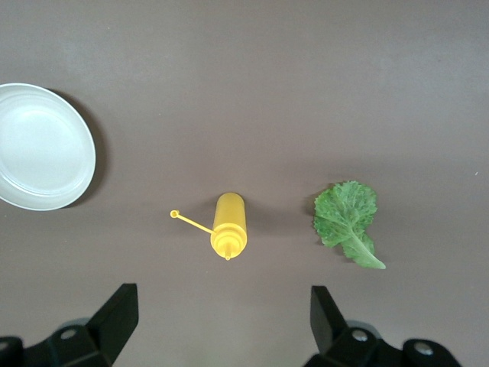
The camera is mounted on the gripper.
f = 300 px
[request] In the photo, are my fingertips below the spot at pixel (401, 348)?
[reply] no
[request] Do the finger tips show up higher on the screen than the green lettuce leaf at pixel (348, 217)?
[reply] no
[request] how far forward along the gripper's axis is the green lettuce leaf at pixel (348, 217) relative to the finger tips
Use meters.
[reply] approximately 0.33 meters
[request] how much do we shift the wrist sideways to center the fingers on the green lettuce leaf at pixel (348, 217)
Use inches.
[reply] right: 7 inches
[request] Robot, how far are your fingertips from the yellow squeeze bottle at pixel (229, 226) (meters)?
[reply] approximately 0.22 meters
